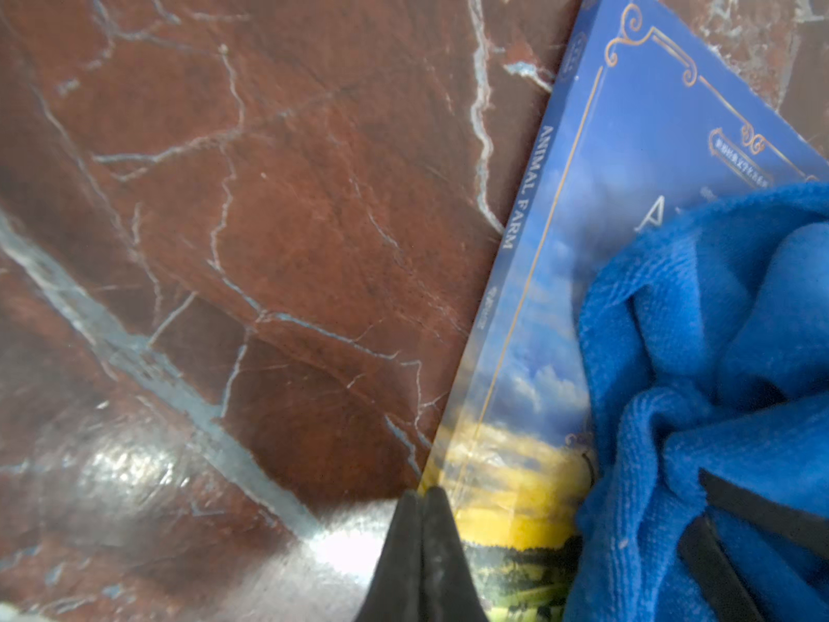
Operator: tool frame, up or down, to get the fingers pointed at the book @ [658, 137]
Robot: up
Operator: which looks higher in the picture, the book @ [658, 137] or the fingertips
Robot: the book @ [658, 137]
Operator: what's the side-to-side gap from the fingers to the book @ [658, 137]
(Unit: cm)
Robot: 7.4 centimetres to the right
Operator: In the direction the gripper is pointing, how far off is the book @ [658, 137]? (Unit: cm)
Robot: 5.8 centimetres
